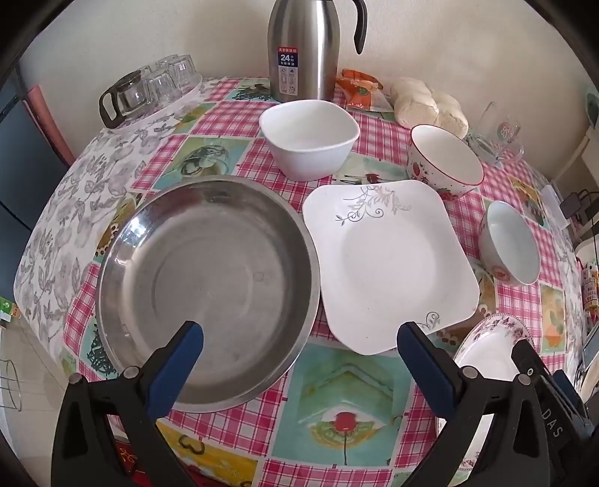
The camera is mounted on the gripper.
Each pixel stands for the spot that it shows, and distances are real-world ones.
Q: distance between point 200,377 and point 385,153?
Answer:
14 inches.
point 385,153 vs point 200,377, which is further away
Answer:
Point 385,153.
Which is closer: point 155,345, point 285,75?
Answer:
Point 155,345.
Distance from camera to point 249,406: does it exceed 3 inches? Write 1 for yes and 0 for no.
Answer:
1
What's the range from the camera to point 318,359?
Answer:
7 inches.
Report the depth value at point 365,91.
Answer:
12 inches.
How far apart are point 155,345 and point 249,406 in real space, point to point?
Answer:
4 inches.
